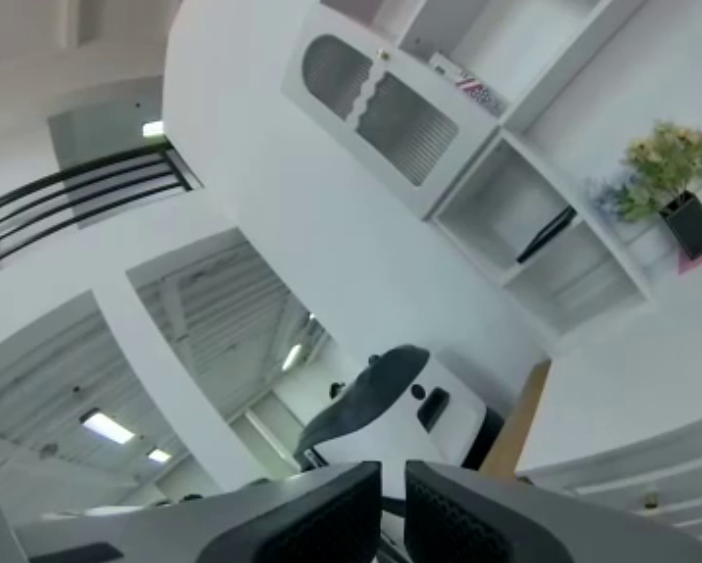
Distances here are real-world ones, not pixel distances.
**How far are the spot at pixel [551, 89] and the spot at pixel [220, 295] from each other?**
That's roughly 292.1 cm.

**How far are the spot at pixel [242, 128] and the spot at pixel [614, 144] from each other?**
That's roughly 179.7 cm.

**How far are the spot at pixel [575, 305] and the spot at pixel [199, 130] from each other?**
That's roughly 251.8 cm.

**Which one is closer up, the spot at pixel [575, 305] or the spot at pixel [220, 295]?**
The spot at pixel [575, 305], I think.

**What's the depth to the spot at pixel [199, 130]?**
203.0 cm.

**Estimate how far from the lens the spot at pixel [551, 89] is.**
The spot at pixel [551, 89] sits about 56.0 cm away.

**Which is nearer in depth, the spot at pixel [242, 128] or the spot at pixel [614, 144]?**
The spot at pixel [614, 144] is nearer the lens.

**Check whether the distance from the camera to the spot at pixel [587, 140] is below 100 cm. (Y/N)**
Y

